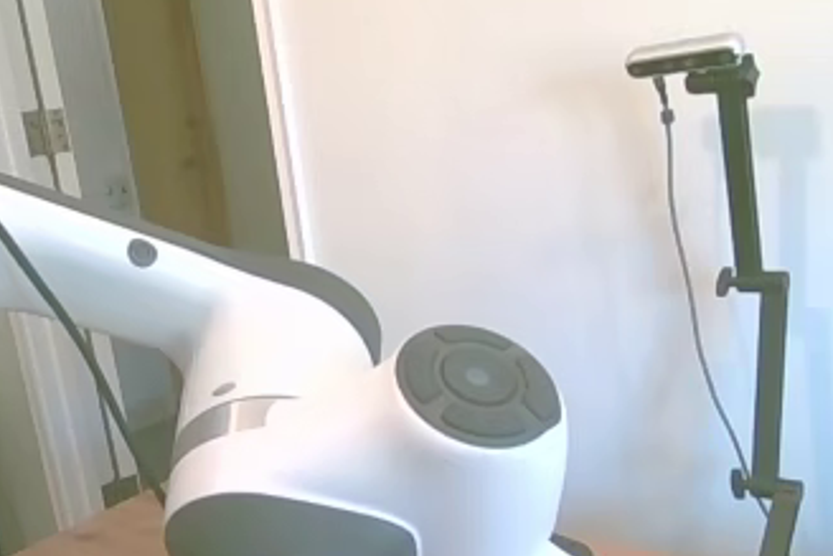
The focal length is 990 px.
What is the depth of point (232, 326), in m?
0.474
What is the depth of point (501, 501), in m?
0.401
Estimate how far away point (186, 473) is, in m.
0.424
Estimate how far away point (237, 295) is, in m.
0.479
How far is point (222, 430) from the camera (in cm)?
42.6
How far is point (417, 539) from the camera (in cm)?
41.7
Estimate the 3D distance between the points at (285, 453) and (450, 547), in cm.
8.1
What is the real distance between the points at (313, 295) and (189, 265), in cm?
6.2
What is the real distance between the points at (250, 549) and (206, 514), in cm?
2.3
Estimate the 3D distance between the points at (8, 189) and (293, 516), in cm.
19.0
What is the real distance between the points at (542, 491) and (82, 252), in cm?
22.8
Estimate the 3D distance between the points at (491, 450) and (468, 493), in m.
0.023
